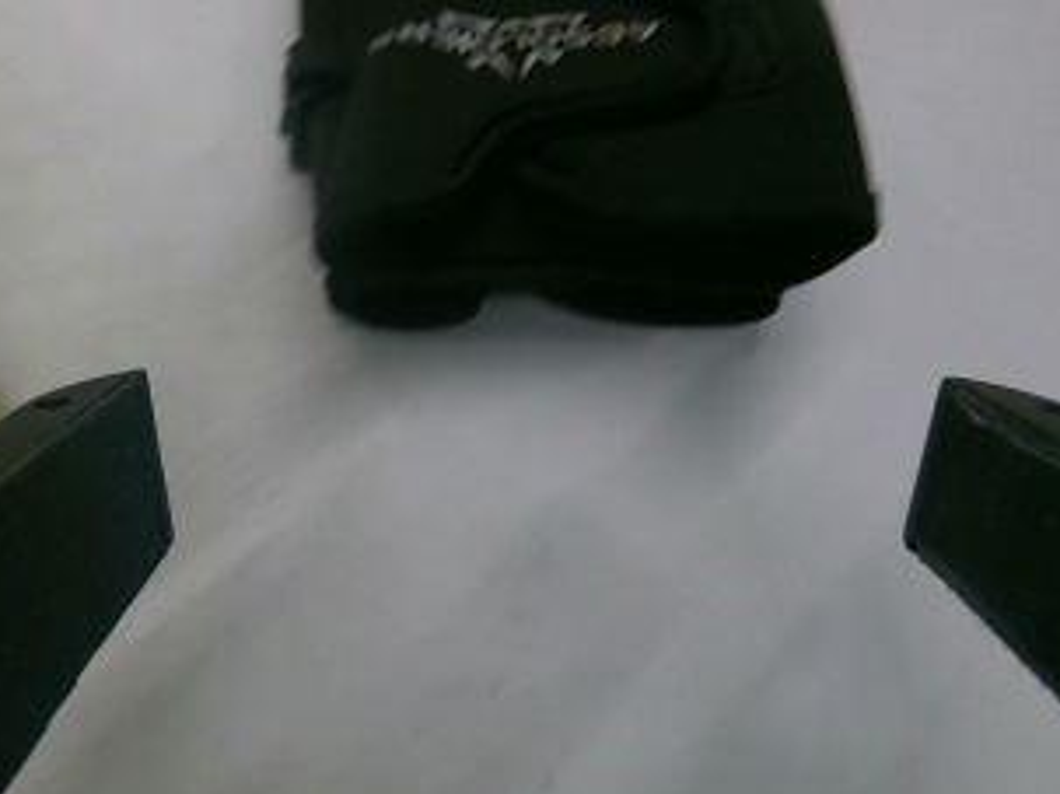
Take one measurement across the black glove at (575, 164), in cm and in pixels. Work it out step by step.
Real span ≈ 10.9 cm
Edge pixels: (292, 164), (865, 164)
Apparent span = 865 − 292 = 573 px
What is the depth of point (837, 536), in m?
0.131
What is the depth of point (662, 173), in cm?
12.2
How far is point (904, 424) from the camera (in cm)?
14.3
